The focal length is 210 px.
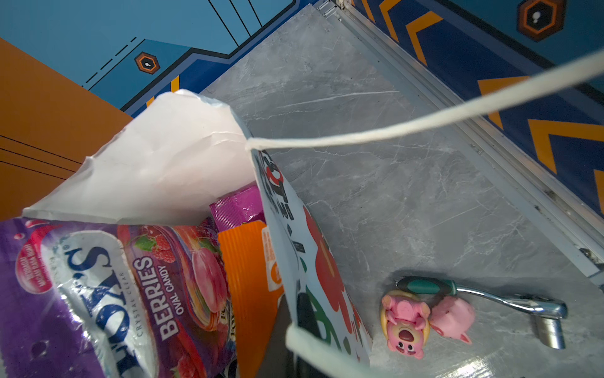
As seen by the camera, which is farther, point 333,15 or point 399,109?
point 333,15

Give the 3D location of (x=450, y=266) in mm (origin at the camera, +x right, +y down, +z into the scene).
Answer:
(194, 97, 263)

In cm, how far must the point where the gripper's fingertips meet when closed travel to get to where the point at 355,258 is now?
23.3

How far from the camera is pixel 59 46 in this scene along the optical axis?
15.70 inches

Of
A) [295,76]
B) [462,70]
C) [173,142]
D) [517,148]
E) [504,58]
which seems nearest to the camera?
[173,142]

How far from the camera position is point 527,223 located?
0.249 meters

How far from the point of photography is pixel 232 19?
0.486m

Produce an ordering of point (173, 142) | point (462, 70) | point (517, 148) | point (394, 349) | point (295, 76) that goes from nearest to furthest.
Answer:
point (173, 142) → point (394, 349) → point (517, 148) → point (462, 70) → point (295, 76)

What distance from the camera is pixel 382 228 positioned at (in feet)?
0.997

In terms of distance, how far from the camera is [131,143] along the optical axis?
124mm

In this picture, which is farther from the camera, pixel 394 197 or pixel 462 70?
pixel 462 70

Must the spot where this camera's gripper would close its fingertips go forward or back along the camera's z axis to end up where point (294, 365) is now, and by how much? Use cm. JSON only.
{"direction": "back", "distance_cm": 3.3}

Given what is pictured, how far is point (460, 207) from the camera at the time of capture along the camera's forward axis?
0.278 meters

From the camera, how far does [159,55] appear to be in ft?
1.562

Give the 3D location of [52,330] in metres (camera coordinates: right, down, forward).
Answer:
(-0.103, 0.059, 0.090)

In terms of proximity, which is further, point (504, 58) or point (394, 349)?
point (504, 58)

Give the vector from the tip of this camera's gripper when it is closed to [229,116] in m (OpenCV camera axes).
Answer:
(-0.038, -0.088, 0.032)

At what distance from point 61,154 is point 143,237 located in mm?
662

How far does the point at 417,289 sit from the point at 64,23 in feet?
2.265

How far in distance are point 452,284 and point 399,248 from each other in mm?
65

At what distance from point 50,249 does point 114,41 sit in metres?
0.505

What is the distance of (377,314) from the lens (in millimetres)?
275

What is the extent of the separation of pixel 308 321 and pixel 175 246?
103 millimetres

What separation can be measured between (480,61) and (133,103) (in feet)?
2.306

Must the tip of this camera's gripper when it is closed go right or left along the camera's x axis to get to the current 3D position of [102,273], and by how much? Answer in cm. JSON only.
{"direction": "left", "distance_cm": 9.3}

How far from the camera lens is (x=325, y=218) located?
0.337 metres

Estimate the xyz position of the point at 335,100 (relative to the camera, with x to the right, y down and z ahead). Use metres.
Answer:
(0.077, -0.145, 0.398)
